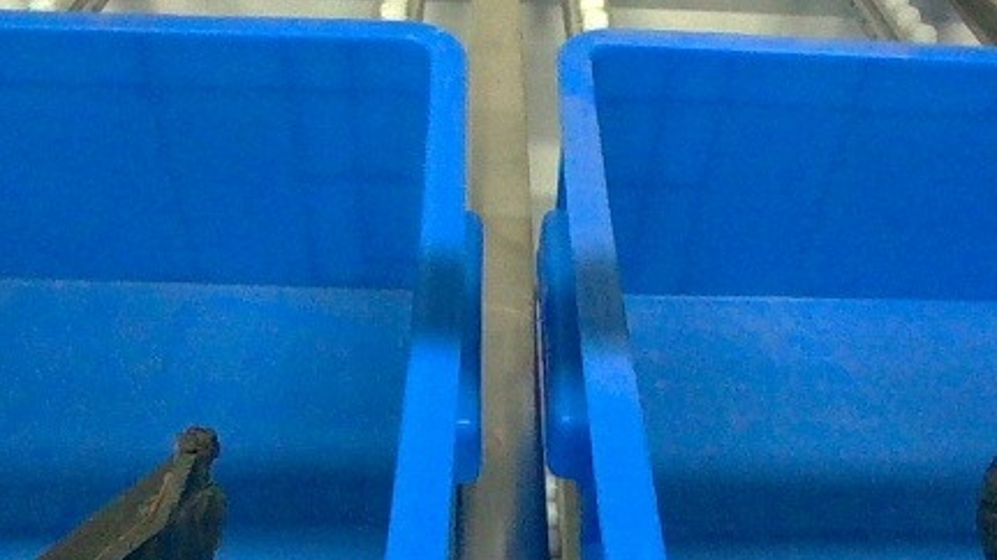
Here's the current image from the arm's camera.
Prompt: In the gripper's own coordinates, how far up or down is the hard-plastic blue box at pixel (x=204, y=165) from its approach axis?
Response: down: 10.8 cm

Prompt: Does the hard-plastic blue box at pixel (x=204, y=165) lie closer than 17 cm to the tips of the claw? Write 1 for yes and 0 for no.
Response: 0

